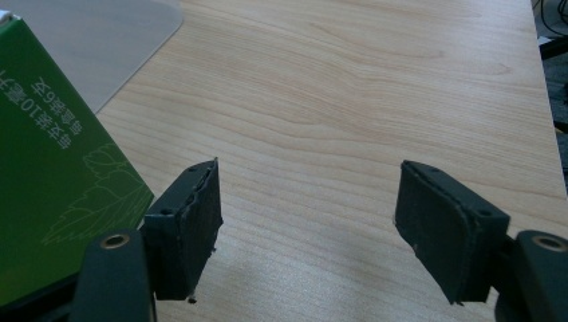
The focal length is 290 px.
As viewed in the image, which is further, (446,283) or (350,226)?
(350,226)

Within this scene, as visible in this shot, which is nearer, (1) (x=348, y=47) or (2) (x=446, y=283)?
(2) (x=446, y=283)

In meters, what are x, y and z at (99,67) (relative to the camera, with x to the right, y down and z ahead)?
(-0.123, -0.063, 0.194)

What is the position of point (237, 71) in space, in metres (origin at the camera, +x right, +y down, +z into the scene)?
(-0.030, -0.059, 0.192)

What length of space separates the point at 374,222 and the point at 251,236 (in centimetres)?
5.6

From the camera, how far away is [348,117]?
0.17 meters

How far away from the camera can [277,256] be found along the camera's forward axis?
12.4 cm

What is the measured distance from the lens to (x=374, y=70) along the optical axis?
7.55 inches

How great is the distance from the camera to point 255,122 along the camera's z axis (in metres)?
0.17

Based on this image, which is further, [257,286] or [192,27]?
[192,27]

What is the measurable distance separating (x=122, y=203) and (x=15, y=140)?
48 millimetres

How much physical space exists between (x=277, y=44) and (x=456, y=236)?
0.18m

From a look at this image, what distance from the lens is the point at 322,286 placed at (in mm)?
117

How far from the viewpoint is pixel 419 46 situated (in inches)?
8.12

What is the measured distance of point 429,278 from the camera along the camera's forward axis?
11.9 cm

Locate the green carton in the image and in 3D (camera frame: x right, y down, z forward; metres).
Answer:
(54,167), at (-0.064, 0.001, 0.080)

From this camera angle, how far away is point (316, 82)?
7.30 inches

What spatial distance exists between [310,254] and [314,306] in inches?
0.81
